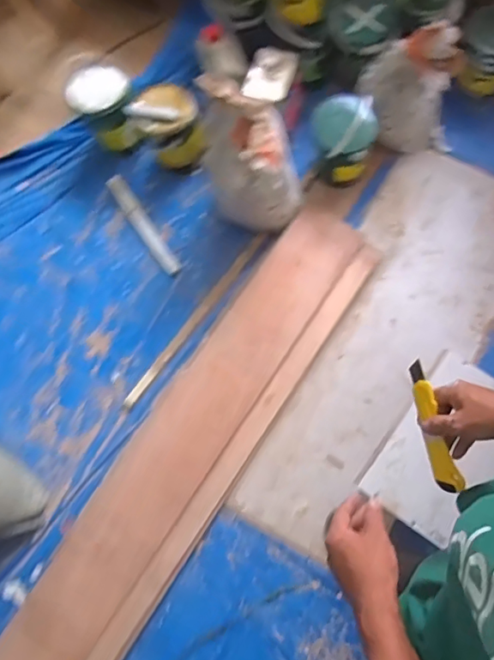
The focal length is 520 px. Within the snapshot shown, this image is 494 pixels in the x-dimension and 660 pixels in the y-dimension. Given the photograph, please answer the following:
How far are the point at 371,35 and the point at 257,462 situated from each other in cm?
139.6

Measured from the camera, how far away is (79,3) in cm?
178.4

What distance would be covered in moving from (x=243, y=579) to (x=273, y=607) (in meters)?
0.115

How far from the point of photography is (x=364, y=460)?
4.680ft

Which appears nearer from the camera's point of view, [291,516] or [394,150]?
[291,516]

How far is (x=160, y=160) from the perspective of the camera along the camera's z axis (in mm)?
1695

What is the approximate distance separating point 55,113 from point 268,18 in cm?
85.9

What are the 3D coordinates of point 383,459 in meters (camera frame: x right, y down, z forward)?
(0.334, 0.311, 1.206)

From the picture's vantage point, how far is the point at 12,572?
4.981 feet

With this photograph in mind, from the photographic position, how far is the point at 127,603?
1478mm

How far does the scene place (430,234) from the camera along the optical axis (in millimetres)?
1555

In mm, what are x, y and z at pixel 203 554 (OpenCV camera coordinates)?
(-110, 631, 1475)

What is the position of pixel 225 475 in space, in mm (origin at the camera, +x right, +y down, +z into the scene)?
(-52, 424, 1521)

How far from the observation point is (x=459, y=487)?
62.0 centimetres

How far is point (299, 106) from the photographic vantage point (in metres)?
1.671

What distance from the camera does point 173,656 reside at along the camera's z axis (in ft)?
4.769

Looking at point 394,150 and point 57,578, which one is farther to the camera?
point 394,150

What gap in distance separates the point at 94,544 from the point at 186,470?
1.002ft

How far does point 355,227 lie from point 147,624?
1.283m

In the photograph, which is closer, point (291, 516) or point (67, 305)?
point (291, 516)

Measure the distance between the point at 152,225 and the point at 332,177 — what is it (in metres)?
0.593
